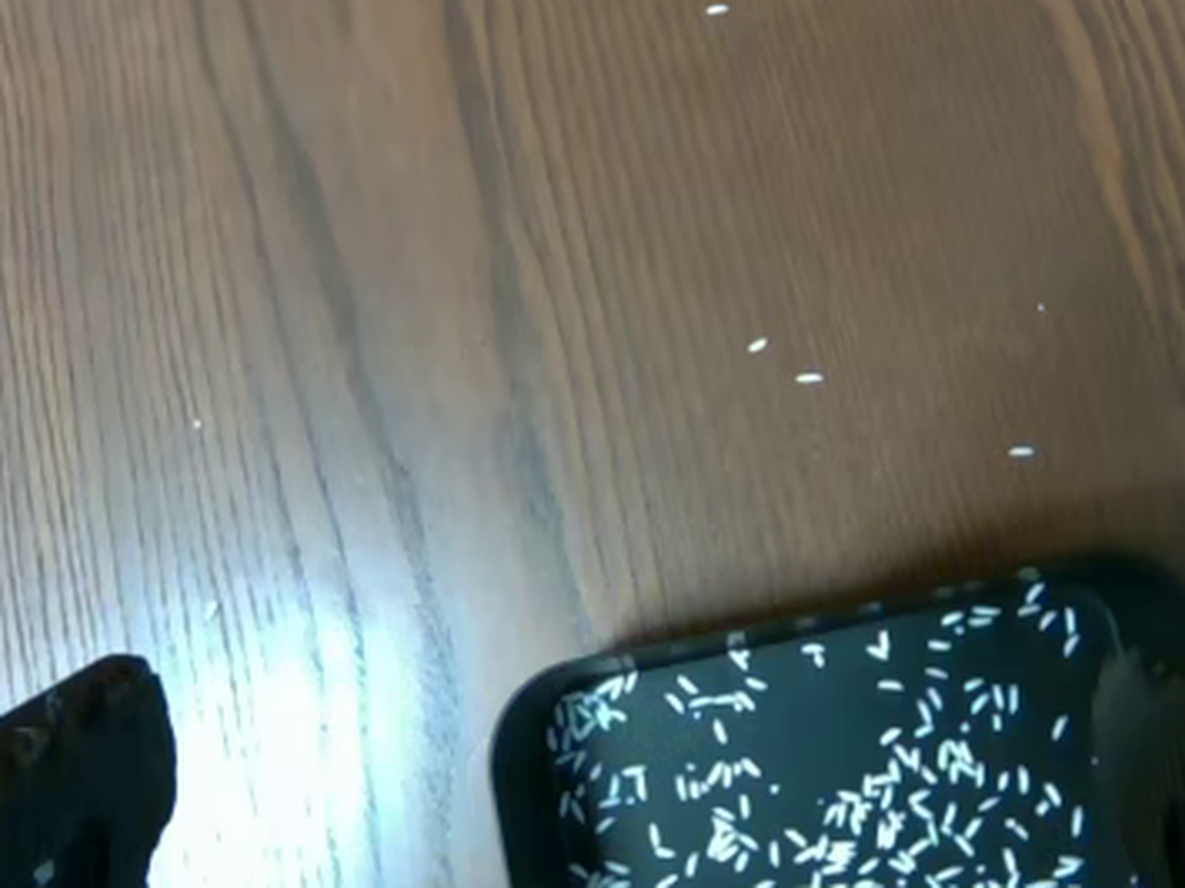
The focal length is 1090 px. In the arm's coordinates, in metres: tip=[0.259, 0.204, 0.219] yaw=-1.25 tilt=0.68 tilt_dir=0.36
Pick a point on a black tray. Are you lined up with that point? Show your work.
Black tray: at (806, 719)
Going straight down, the gripper lands at: (642, 609)
Error right in the image ≈ 0.047 m
Error up in the image ≈ -0.030 m
Image right, in the arm's axes = (cos(yaw), sin(yaw)) = (cos(-1.25), sin(-1.25)) = (0.315, -0.949)
Image up, in the arm's axes = (-sin(yaw), cos(yaw)) = (0.949, 0.315)
Move = error right × image right + error up × image up = 0.047 × (0.315, -0.949) + (-0.030) × (0.949, 0.315) = (-0.014, -0.054) m
Goal = tip + move = (0.259, 0.204) + (-0.014, -0.054) = (0.245, 0.150) m
Length of the move = √((-0.014)² + (-0.054)²) = 0.056 m
Lined up (within 0.02 m)? 0.056 ≥ 0.02, so no
